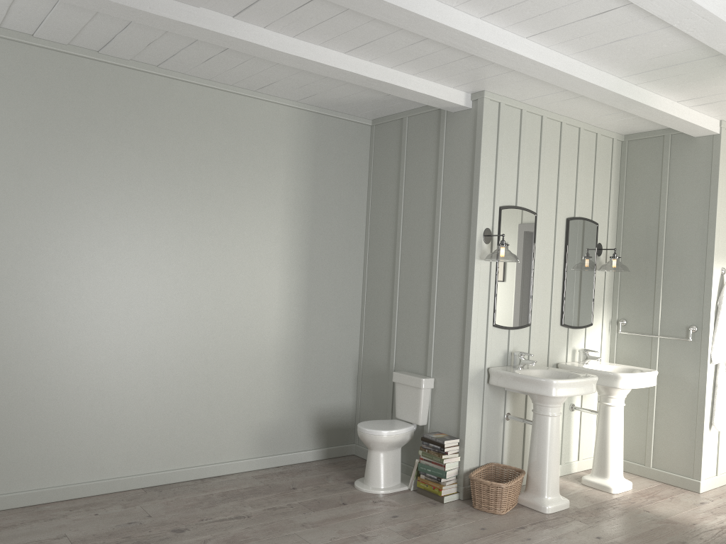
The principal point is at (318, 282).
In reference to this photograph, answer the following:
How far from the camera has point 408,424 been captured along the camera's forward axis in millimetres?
4508

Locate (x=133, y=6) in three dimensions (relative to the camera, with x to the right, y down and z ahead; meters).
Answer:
(-0.87, -1.29, 2.94)

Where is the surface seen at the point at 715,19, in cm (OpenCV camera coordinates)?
(173, -115, 274)

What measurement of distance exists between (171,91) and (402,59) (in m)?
1.55

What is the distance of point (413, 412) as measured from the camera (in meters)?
4.52

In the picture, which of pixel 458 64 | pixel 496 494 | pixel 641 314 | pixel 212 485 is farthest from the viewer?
pixel 641 314

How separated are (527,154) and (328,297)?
1.84 m

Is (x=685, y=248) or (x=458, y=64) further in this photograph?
(x=685, y=248)

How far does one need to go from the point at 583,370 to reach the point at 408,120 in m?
2.29

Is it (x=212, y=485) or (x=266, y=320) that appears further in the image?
(x=266, y=320)

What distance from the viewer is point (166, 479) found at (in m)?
4.25

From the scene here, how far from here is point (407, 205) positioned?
15.8ft

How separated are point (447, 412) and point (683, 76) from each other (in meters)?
2.59

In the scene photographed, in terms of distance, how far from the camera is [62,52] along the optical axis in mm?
3771

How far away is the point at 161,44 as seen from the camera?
369 cm

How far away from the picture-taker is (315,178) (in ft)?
16.0

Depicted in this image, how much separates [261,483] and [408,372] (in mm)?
1346

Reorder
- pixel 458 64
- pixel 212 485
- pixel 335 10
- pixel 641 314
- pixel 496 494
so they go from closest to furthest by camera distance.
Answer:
pixel 335 10
pixel 458 64
pixel 496 494
pixel 212 485
pixel 641 314

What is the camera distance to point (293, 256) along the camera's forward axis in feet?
15.7

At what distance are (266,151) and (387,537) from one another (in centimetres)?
275

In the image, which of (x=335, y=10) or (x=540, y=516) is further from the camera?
(x=540, y=516)

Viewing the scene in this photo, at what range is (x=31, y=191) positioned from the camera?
3.70 m

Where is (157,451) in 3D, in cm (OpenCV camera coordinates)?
(-109, 114, 422)
